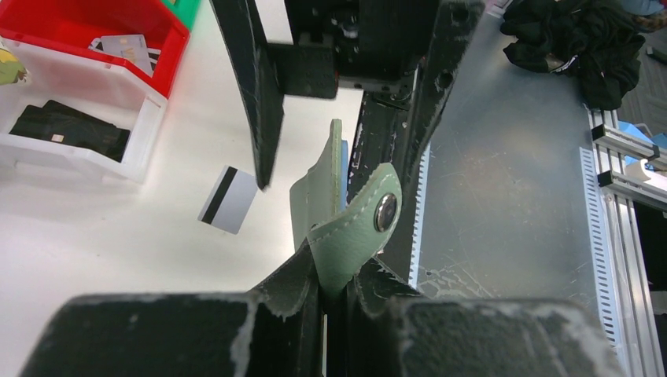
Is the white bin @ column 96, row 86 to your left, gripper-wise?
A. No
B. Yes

B

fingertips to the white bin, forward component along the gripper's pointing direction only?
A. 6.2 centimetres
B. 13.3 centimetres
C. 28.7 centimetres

C

